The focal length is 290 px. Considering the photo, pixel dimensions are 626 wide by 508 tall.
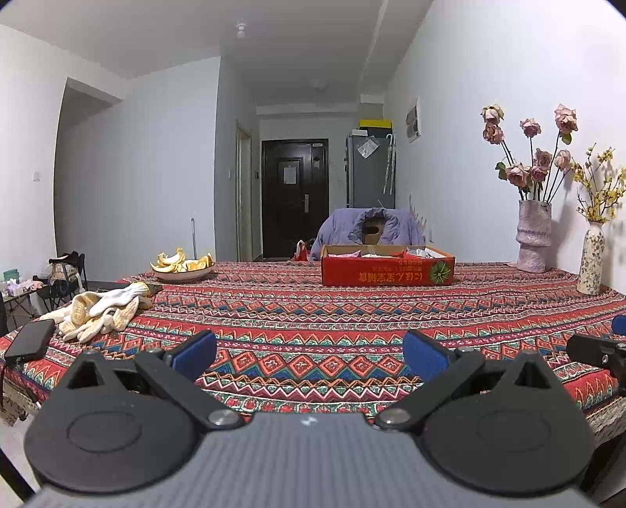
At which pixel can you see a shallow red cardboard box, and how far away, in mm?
(387,270), 663 mm

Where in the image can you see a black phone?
(31,340)

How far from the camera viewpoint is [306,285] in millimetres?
698

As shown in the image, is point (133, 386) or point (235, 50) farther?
point (235, 50)

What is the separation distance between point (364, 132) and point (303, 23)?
4.885 feet

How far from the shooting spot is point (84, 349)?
316 millimetres

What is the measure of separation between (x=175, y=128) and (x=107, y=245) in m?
1.678

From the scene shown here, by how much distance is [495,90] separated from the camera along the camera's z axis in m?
1.030

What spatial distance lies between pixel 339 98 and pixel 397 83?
1.519 meters

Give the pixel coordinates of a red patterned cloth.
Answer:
(313, 313)

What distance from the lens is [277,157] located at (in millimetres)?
4922

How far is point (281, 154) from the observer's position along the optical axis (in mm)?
4909

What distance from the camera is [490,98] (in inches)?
43.02

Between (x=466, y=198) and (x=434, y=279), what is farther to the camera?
(x=466, y=198)

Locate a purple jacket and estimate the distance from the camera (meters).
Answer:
[336,229], 1.585 meters

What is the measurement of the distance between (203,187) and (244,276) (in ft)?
8.081

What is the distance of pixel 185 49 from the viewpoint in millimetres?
2321

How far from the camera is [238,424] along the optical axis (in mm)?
56

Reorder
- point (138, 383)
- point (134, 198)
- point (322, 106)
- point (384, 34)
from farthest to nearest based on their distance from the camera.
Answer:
point (322, 106)
point (134, 198)
point (384, 34)
point (138, 383)

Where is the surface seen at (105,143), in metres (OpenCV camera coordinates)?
(-2.577, -1.461, 2.784)

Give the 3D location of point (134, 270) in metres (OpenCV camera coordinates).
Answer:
(-2.121, 0.119, 3.069)
